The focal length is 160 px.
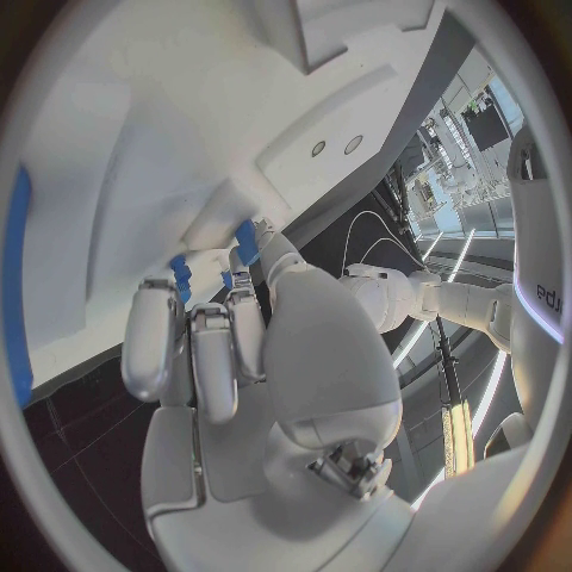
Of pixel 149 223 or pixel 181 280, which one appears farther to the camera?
pixel 181 280

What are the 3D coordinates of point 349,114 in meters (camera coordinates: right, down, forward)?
(0.046, -0.092, 0.079)

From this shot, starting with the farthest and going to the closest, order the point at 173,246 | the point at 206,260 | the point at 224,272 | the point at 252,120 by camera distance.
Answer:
the point at 224,272 > the point at 206,260 > the point at 173,246 > the point at 252,120

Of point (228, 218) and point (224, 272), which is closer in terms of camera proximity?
point (228, 218)

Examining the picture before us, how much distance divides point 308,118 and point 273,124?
0.023m

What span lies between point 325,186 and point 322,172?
2.14 inches

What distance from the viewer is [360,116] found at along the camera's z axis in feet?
0.279

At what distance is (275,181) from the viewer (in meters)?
0.107

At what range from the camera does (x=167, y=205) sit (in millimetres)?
66

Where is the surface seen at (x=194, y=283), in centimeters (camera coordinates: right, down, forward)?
(-10.7, -0.2, 18.3)

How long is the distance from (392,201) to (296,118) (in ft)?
2.477

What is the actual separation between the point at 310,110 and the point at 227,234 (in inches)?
3.72

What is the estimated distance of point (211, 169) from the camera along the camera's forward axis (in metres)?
0.070

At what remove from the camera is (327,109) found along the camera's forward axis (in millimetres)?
71

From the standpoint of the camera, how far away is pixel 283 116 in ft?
0.219

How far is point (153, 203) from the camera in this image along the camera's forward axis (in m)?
0.057

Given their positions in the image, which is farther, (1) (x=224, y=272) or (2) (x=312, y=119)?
(1) (x=224, y=272)

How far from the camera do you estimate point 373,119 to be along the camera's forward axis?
9.7 cm

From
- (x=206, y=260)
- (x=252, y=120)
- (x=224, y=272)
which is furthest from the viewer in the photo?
(x=224, y=272)

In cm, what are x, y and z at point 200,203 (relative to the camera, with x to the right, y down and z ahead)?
(-4.8, -3.9, 8.5)

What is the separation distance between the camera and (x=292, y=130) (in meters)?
0.077

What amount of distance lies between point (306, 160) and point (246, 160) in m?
0.049
